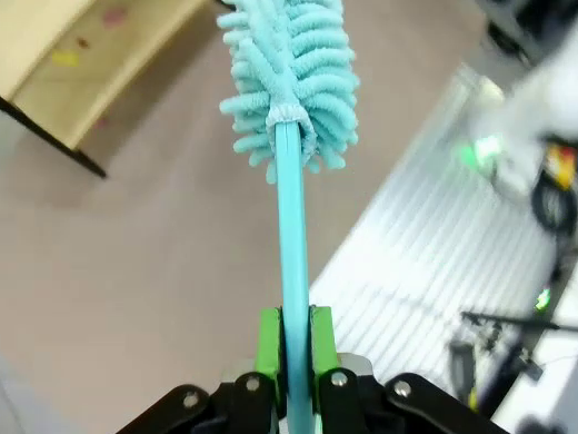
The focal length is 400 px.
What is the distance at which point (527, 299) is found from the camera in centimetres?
85.7

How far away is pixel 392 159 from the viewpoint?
713 mm

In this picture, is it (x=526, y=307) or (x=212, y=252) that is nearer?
(x=212, y=252)

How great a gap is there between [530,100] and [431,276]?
42.7 centimetres

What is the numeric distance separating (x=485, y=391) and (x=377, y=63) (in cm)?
75.4

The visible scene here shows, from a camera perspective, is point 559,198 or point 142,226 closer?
point 142,226

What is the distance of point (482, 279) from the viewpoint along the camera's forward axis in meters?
0.86

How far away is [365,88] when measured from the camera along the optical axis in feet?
2.38

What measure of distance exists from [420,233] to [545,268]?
0.37 m

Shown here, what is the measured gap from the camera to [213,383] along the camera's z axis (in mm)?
635

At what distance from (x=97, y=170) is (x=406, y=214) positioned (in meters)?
0.63

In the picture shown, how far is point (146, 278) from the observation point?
0.65m

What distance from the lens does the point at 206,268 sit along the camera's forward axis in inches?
25.89

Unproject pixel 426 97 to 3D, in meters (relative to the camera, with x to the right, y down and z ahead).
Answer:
(0.270, -0.232, 0.736)

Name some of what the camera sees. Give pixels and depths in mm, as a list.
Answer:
- shelf [78, 42]: 512 mm

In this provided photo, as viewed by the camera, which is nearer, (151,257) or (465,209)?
(151,257)

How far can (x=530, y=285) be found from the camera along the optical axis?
2.833 ft

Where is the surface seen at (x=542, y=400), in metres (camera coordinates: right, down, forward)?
(0.579, 0.410, 0.719)
